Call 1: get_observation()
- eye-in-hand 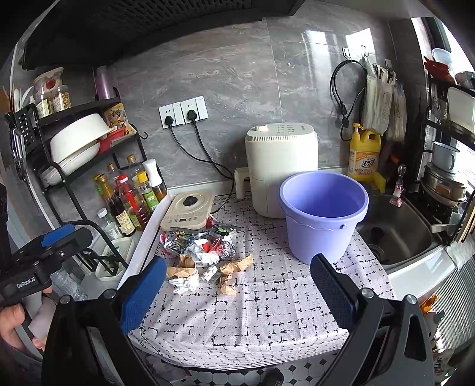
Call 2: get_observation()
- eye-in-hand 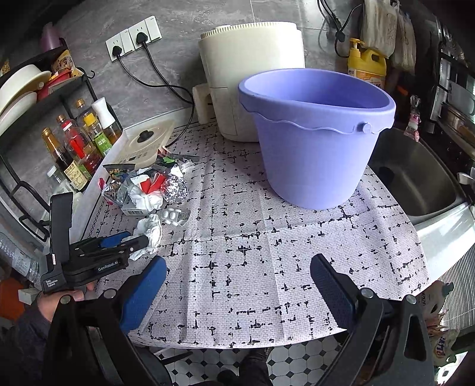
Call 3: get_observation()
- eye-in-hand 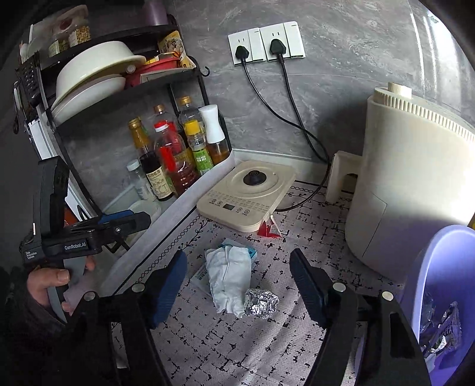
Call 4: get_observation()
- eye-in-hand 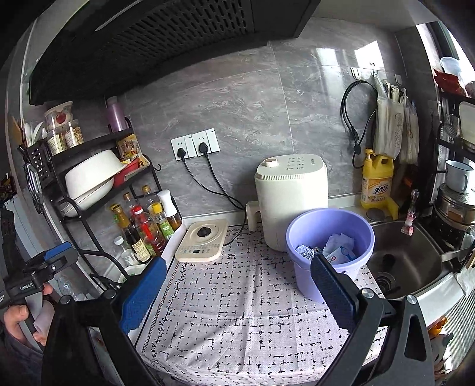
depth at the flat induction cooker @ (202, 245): 63.3 centimeters.
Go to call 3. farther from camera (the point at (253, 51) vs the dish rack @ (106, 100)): The point at (253, 51).
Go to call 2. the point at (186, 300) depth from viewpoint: 20.1 centimeters.
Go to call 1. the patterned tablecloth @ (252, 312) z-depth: 32.6 centimeters.
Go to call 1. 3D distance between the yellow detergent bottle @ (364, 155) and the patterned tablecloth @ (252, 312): 65.9 centimeters.
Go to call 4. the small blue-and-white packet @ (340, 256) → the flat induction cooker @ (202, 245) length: 45.5 centimeters.
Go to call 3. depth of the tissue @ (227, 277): 25.2 centimeters.
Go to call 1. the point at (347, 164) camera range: 67.6 centimeters.
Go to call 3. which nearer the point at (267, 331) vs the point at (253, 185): The point at (267, 331).
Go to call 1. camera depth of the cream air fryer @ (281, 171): 45.6 centimeters.
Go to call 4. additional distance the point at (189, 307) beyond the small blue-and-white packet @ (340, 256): 8.2 centimeters.
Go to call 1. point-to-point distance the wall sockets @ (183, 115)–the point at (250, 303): 62.0 centimeters.
